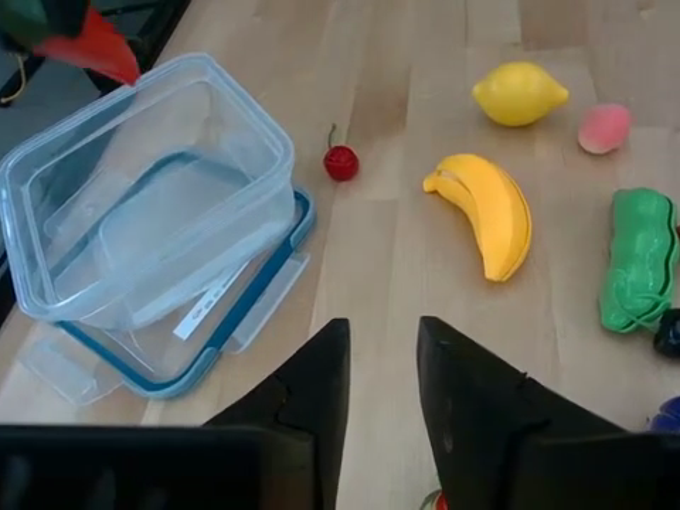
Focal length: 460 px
Reading this image like a line of Arabic text, which would you reach first, the cherry at 340,163 or the tupperware at 157,213? The cherry.
In a frame centered on the cherry at 340,163 with image x pointing right, is the x coordinate of the tupperware at 157,213 negative or positive? Negative.
